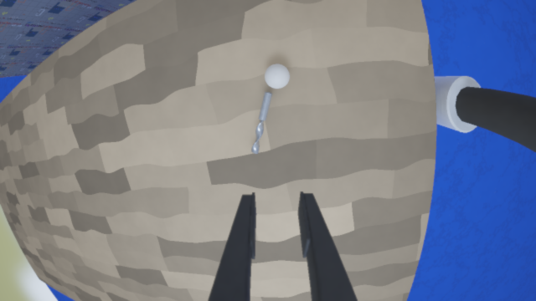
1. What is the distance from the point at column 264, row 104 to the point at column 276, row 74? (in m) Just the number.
0.049
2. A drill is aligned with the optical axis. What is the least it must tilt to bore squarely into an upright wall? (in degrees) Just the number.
73
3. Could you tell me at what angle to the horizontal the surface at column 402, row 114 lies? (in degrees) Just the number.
0
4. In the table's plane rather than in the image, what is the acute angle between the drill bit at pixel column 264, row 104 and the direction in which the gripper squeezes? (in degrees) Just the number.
76
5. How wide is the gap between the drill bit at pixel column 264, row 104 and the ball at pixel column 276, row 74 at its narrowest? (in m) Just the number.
0.009
